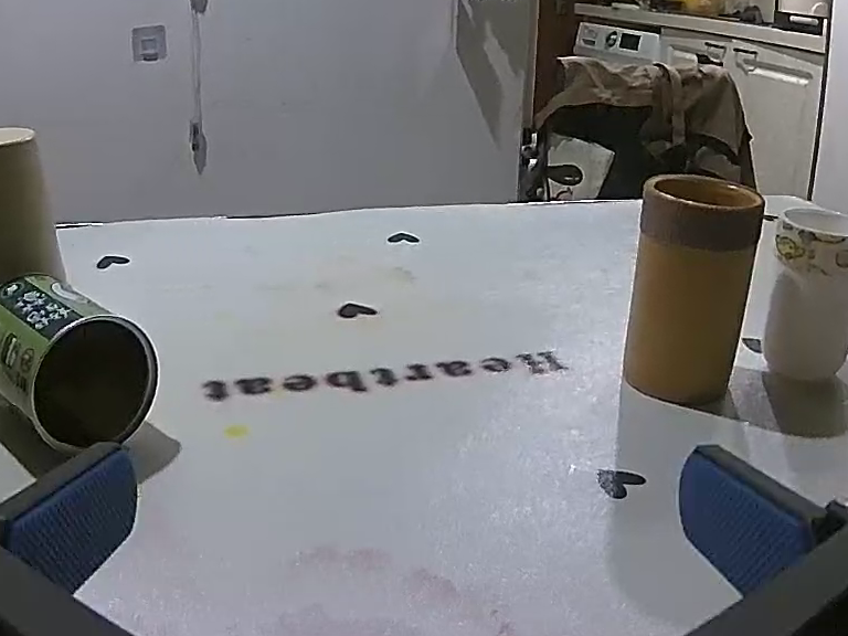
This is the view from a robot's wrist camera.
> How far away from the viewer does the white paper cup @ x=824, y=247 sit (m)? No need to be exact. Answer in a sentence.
Along the camera's viewing axis, the white paper cup @ x=824, y=247 is 0.43 meters out.
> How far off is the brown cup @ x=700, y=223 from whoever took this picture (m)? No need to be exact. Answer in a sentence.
In this image, the depth of the brown cup @ x=700, y=223 is roughly 0.41 meters.
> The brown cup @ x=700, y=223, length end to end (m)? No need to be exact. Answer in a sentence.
Judging from the image, the brown cup @ x=700, y=223 is about 0.13 meters long.
